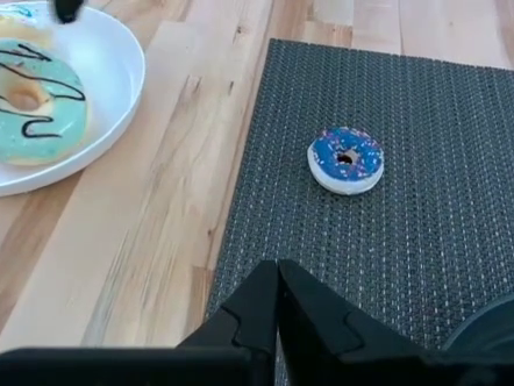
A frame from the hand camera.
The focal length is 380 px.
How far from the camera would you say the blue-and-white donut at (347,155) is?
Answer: 24.8 cm
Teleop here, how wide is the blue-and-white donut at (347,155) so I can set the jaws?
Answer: 4.7 cm
